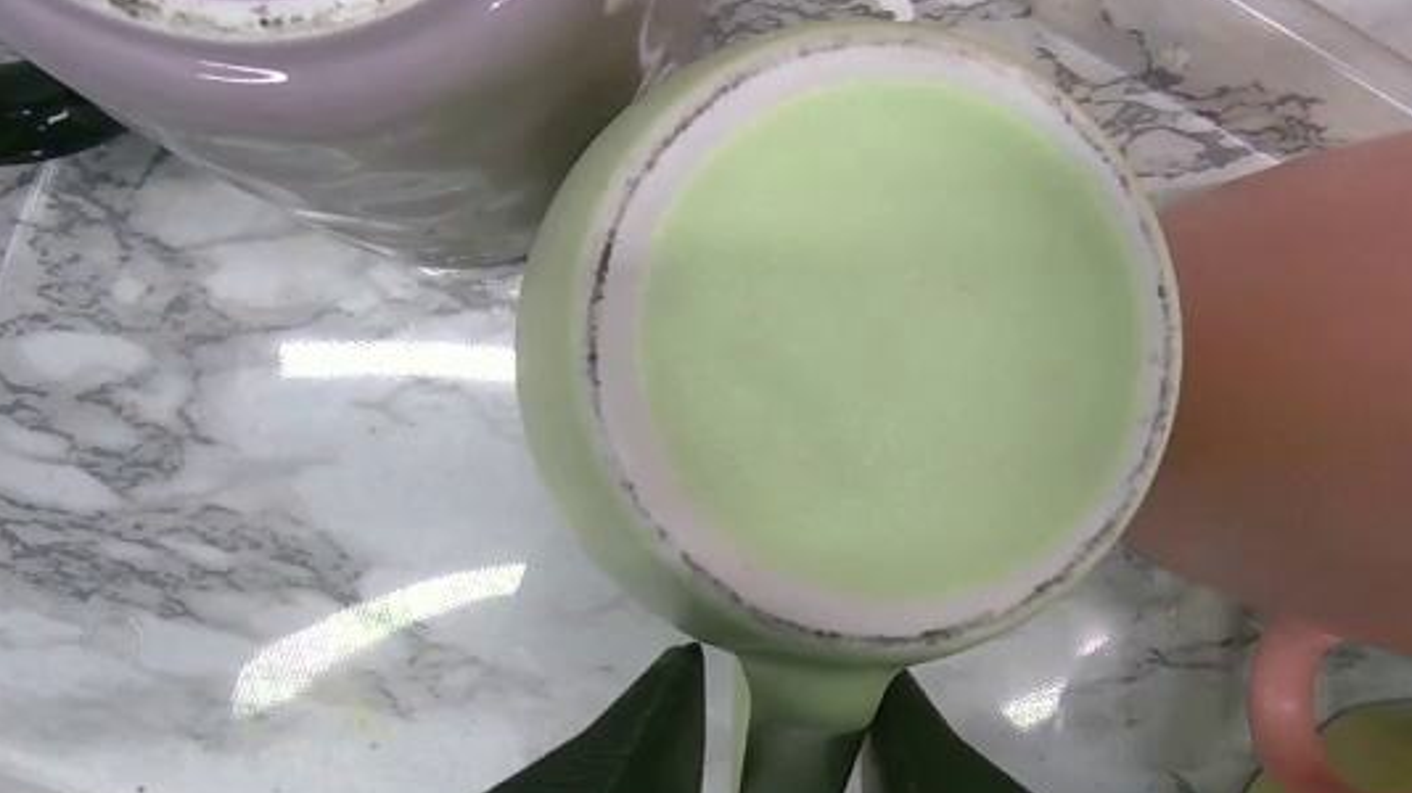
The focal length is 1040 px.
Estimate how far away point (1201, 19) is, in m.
0.19
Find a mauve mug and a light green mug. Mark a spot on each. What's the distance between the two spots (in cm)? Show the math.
Mauve mug: at (392, 64), depth ≈ 10.0 cm
Light green mug: at (852, 305), depth ≈ 9.2 cm
Difference across the image ≈ 5.2 cm
Depth difference = 10.0 - 9.2 = 0.8 cm
Distance = √(difference across the image² + depth difference²) = √(5.2² + 0.8²) = 5.3 cm
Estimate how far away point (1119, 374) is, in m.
0.10
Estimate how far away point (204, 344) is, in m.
0.18
